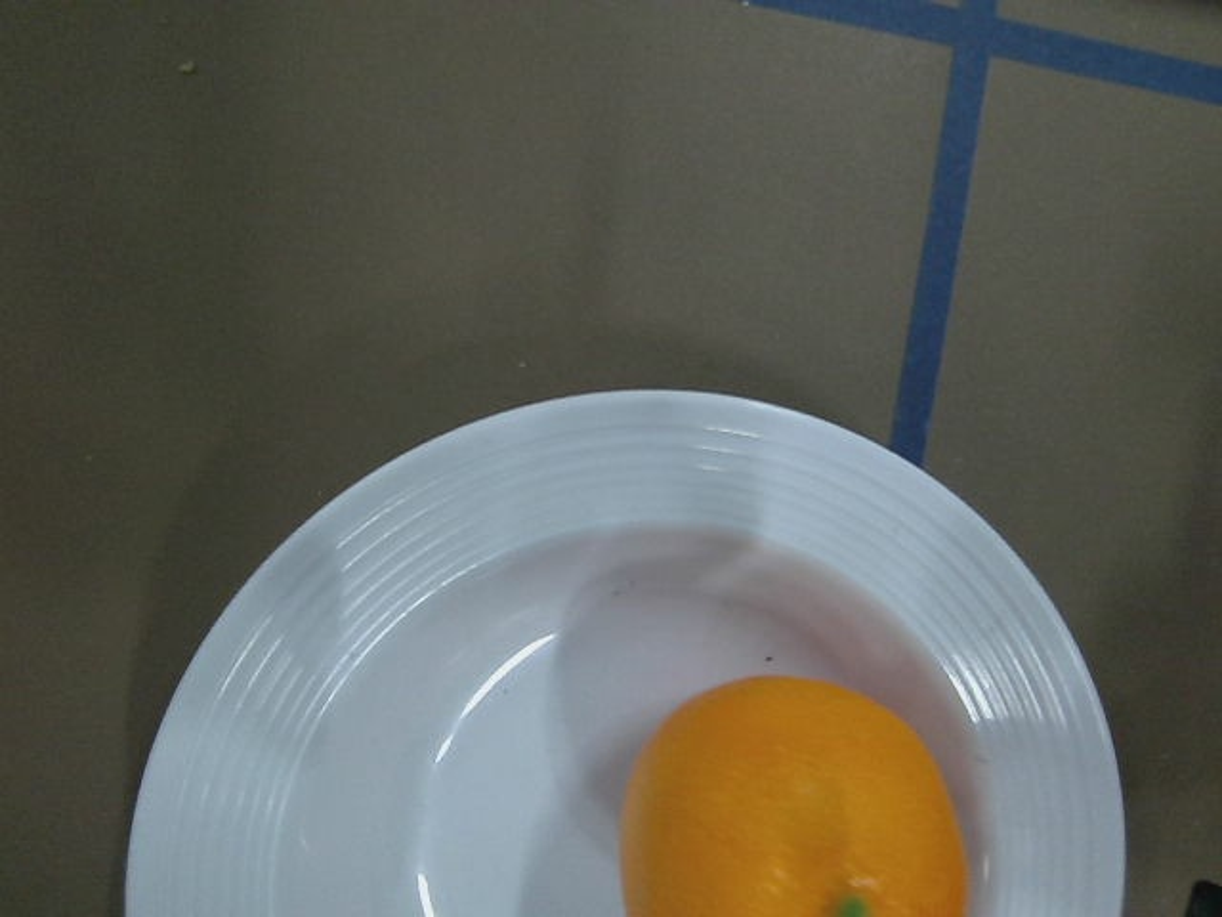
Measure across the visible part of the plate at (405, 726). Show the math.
Actual size ≈ 19.2 cm
Opposite edges: (197, 654), (1077, 654)
Size in the image = 1077 - 197 = 880 px
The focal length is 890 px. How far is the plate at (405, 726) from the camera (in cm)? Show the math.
Depth = focal length · actual size / size in the image = 890 · 19.2 / 880 = 19.4 cm
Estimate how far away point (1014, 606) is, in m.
0.200
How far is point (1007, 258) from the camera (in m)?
0.231
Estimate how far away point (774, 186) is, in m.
0.224
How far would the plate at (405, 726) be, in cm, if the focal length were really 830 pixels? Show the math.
Depth = focal length · actual size / size in the image = 830 · 19.2 / 880 = 18.1 cm
